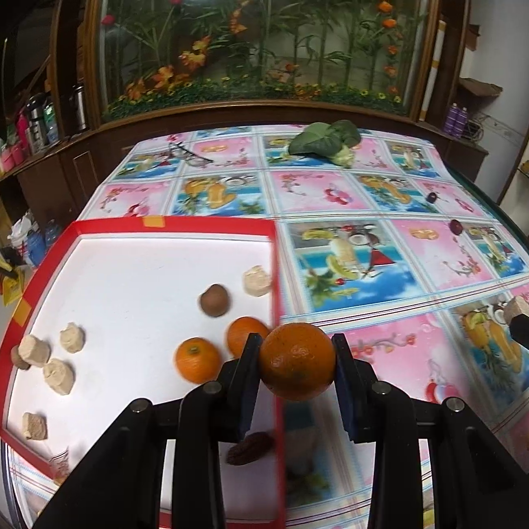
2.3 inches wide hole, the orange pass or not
yes

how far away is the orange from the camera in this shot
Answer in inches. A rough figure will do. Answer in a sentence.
The distance from the camera to the orange is 4 inches.

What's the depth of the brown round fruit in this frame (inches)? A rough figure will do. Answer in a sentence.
The distance from the camera to the brown round fruit is 7 inches.

